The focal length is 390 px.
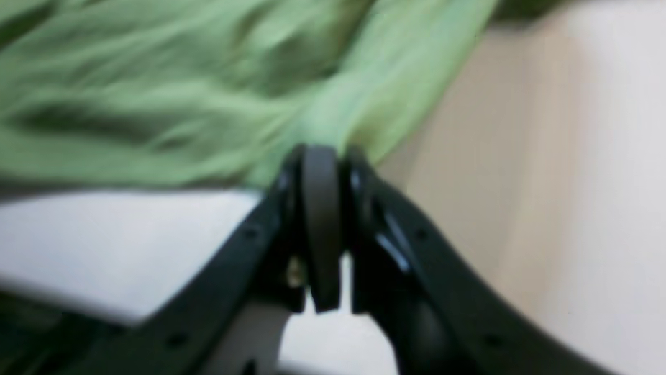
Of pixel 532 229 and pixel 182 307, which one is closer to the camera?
pixel 182 307

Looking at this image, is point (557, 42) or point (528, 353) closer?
point (528, 353)

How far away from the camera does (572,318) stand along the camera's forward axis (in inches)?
6.79

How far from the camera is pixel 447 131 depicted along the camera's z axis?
23.1 cm

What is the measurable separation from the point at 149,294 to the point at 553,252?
0.752ft

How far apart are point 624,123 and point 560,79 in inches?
1.62

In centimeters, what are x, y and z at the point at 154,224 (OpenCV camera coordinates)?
(-11.7, 2.4, 25.9)

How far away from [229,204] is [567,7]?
23.6 centimetres

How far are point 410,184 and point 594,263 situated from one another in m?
0.097

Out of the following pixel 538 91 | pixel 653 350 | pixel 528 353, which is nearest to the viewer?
pixel 528 353

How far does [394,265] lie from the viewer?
80mm

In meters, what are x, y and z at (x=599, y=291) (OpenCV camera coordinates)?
(0.121, 0.047, 0.173)

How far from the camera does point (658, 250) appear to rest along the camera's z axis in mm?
172

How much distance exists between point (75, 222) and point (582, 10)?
355 mm

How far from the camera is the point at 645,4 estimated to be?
22.4 cm

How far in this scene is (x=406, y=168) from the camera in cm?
23.1

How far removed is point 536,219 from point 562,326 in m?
0.052

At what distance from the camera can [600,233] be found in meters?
0.183

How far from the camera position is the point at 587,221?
187 millimetres

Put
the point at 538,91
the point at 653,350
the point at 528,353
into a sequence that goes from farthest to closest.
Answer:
the point at 538,91 → the point at 653,350 → the point at 528,353

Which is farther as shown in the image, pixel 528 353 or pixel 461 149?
pixel 461 149

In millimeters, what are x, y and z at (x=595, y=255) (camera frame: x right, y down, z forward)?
(122, 32, 180)

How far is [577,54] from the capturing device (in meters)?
0.225
